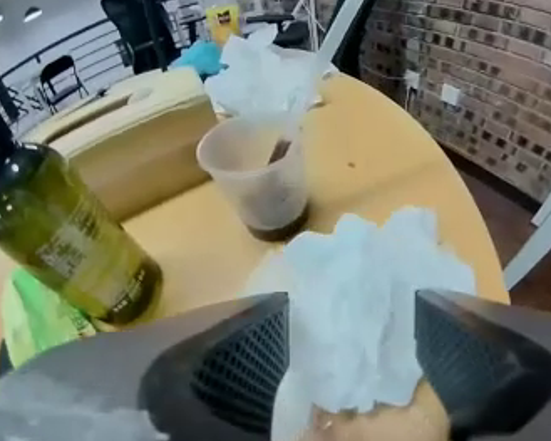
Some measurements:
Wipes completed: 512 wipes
Operator: The spot at (339, 114) vs the spot at (374, 207): is the first one farther from the camera? Reply YES or NO.
Robot: YES
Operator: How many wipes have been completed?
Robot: 512 wipes.
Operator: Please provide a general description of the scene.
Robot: The view shows a cluttered tabletop with a bottle, a cup containing a dark residue, and crumpled white tissue, some of it between the jaws of a gripper. Chairs and a railing can be seen in the background, along with a patterned wall.
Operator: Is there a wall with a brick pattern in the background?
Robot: Yes, a wall with a brick pattern is visible in the background.
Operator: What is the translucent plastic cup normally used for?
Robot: It is normally used for holding beverages.
